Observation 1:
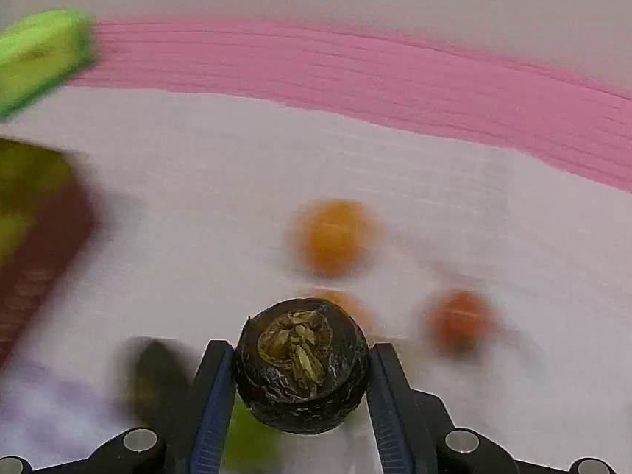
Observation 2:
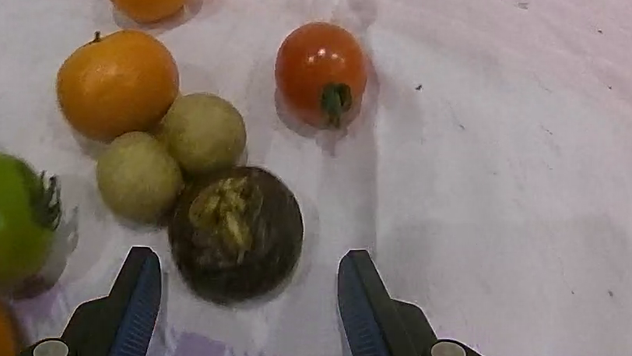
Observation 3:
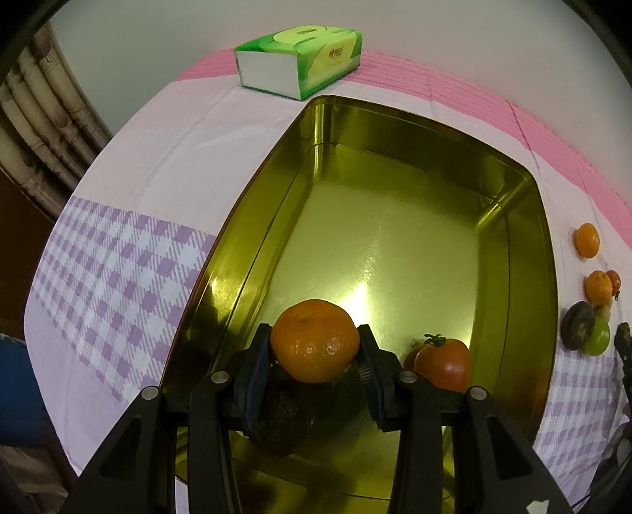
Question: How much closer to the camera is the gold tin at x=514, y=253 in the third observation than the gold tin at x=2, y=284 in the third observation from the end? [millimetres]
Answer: 54 mm

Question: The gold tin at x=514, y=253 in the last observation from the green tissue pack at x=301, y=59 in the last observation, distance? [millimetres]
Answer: About 251 mm

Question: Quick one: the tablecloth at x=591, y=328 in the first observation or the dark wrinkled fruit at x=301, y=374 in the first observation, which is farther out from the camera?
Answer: The tablecloth

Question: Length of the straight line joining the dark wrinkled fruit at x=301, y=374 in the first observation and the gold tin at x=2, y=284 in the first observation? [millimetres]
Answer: About 172 mm

